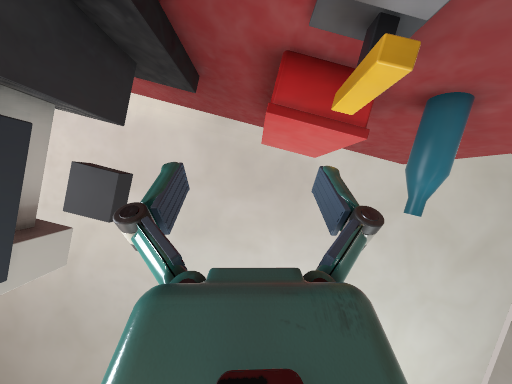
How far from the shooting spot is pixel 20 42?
208 mm

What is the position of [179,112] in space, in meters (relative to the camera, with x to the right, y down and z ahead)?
(-0.405, -0.421, 0.950)

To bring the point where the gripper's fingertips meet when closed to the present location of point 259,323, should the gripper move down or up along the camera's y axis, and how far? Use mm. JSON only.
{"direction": "down", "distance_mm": 45}

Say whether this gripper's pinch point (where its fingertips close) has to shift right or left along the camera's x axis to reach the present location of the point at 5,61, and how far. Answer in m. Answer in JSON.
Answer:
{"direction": "left", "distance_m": 0.277}

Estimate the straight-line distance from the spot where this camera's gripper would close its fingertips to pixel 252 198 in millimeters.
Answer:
849

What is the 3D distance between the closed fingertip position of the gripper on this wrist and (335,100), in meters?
0.158

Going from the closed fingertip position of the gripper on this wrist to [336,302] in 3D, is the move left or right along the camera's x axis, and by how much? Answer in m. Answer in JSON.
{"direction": "right", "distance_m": 0.026}

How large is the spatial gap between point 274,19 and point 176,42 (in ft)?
0.636

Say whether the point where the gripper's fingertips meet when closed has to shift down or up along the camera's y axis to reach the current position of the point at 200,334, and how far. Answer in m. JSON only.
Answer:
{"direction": "down", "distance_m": 0.046}

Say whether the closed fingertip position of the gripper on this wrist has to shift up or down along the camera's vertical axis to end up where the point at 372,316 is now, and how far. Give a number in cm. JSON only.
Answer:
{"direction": "down", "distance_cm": 4.5}

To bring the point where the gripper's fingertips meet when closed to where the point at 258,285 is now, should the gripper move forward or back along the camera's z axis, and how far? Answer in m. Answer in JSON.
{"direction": "back", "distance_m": 0.081}

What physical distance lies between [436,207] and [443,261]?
0.313 m

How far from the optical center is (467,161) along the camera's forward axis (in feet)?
3.181

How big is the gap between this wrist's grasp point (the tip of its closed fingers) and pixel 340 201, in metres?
0.063

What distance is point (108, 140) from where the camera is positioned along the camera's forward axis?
3.151ft

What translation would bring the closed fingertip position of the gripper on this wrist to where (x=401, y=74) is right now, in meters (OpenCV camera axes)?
(0.116, -0.080, 0.003)

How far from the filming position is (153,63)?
36.1 cm

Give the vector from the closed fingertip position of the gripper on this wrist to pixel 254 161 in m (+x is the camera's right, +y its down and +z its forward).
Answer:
(-0.005, -0.153, 0.833)

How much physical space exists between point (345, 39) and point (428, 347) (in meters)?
1.632

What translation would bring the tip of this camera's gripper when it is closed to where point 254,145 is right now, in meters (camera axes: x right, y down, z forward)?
(-0.005, -0.238, 0.827)
